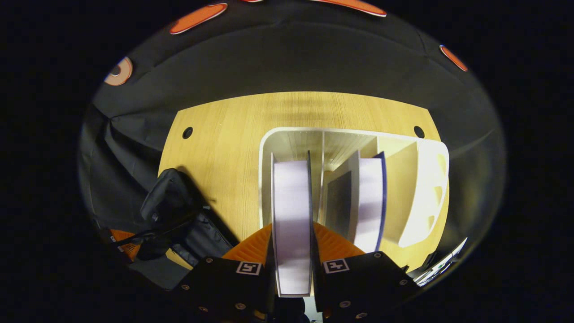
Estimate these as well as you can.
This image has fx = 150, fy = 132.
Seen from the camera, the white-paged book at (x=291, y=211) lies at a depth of 11 centimetres.
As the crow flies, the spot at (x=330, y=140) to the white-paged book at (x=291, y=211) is 14 centimetres.
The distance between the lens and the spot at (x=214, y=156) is 40 centimetres.
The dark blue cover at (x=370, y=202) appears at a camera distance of 11 centimetres.
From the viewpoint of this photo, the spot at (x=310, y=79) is 35 centimetres away.
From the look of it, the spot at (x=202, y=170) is 39 centimetres from the camera.
